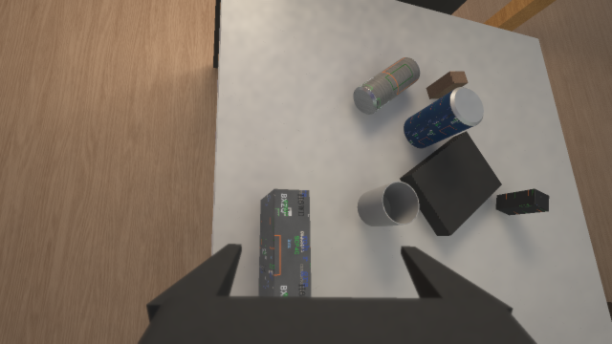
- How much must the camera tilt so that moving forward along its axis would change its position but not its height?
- 67°
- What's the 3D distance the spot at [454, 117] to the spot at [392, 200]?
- 0.161 m
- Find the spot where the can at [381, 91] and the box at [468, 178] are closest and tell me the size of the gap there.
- 0.123 m
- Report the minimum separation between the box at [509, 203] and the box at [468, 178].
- 0.026 m
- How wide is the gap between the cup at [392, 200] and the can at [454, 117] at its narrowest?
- 0.120 m
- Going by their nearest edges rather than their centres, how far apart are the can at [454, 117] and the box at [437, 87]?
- 0.055 m
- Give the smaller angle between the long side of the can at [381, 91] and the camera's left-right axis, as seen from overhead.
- 39°
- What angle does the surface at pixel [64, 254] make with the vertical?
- 90°
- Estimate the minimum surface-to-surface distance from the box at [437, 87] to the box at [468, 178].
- 0.085 m
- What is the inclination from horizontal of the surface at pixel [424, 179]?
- 0°
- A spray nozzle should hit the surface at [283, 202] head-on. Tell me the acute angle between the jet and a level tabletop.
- 90°
